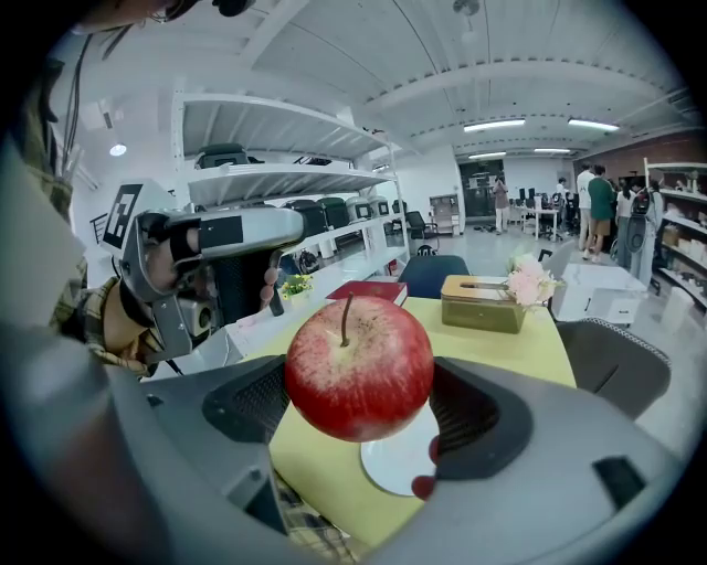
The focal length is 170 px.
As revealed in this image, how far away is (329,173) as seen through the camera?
3.346 feet

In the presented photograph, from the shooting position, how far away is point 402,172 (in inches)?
191.57

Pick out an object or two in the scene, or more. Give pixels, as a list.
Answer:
- red book (370, 292)
- small white plate (397, 465)
- red apple (359, 370)

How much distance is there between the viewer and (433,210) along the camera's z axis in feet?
15.83

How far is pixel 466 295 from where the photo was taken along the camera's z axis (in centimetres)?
36.0

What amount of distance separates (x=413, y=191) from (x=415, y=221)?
2063 mm

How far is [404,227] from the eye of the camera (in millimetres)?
1970

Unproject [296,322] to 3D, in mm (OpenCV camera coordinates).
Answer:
(-237, 175, 614)

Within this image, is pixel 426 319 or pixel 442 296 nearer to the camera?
pixel 442 296

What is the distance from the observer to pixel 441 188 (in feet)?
14.60

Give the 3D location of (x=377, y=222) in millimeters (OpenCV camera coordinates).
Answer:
(181, -510, 1479)

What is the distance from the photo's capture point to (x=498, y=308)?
317 mm

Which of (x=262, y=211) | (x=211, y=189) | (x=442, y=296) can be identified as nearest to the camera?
(x=262, y=211)

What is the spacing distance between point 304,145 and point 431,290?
1651 millimetres

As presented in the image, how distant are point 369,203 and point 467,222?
5708 millimetres

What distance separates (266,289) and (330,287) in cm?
106.4

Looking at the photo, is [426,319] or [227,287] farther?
[426,319]

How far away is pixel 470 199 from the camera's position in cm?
520.2
